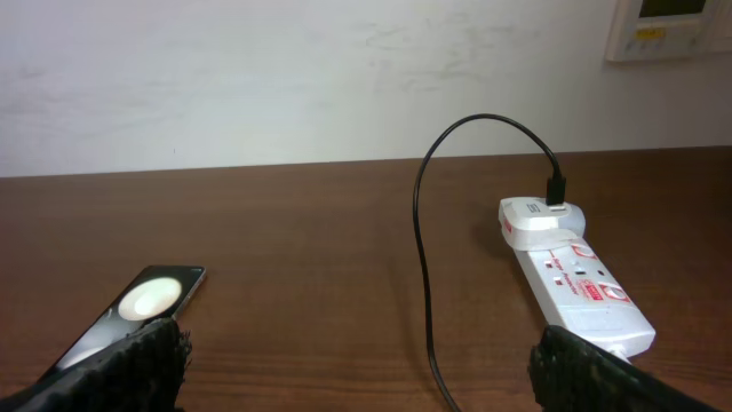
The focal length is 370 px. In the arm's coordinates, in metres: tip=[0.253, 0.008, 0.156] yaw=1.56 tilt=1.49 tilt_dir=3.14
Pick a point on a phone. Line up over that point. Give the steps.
Phone: pixel (153, 298)
Spot straight below the gripper: below the picture
Offset right in the picture ~ -0.217 m
Offset up in the picture ~ 0.199 m
Picture right, in the arm's axes = (cos(yaw), sin(yaw)) = (cos(1.56), sin(1.56)) = (0.011, 1.000)
Picture up, in the arm's axes = (-sin(yaw), cos(yaw)) = (-1.000, 0.011)
Move = offset right * picture right + offset up * picture up = -0.217 * (0.011, 1.000) + 0.199 * (-1.000, 0.011) = (-0.201, -0.215) m
New position = tip + move = (0.253, 0.008) + (-0.201, -0.215) = (0.052, -0.207) m
Length of the move = sqrt((-0.201)**2 + (-0.215)**2) = 0.294 m
Lined up already (within 0.02 m)? 0.294 >= 0.02, so no
